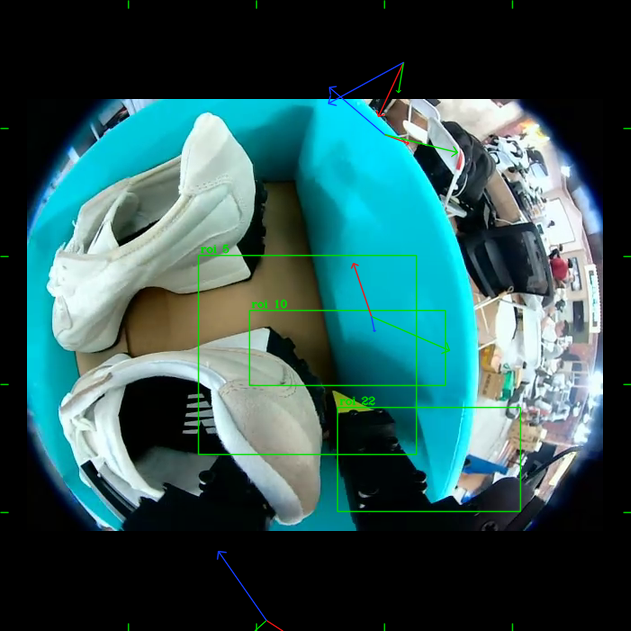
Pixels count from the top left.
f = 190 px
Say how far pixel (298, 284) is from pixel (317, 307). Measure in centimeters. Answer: 2.7 centimeters
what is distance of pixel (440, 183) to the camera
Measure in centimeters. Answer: 58.7 centimeters
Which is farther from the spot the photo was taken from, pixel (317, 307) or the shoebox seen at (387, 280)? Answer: Pixel (317, 307)
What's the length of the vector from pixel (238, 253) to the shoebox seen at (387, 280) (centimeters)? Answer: 10.2 centimeters
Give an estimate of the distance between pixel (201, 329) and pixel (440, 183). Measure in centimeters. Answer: 107.9 centimeters
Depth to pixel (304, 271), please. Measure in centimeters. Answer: 17.2 centimeters
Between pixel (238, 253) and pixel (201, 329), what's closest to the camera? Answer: Pixel (238, 253)
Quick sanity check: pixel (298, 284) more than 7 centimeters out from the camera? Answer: Yes
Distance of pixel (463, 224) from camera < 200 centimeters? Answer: Yes
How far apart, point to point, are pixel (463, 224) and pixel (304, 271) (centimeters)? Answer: 123.9 centimeters
